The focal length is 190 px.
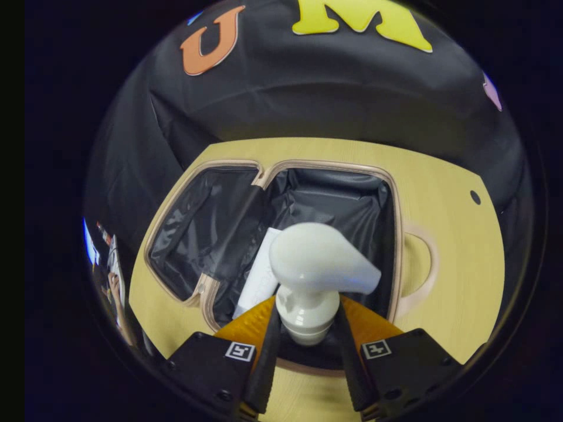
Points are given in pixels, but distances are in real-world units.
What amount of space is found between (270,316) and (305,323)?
2.3 cm

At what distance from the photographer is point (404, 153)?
41.6cm

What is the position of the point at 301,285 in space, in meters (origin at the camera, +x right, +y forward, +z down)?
(0.007, 0.069, 0.033)

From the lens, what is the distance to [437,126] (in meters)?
0.39

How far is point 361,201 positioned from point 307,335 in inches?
10.74

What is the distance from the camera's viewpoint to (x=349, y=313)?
9.8 cm

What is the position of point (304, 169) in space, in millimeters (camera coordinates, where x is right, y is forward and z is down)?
(38, 330, -84)

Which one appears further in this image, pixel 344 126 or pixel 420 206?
pixel 344 126

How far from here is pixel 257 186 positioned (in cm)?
32.7

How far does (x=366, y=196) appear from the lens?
1.037ft

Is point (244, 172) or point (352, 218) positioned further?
point (244, 172)

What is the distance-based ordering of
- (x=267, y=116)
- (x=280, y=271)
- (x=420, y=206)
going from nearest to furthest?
(x=280, y=271) → (x=420, y=206) → (x=267, y=116)

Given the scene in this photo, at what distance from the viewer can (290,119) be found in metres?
0.49

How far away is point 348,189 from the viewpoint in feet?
1.06

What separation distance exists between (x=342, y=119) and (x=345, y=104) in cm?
5.6

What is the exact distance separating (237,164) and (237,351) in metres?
0.40

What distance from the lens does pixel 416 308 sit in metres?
0.19
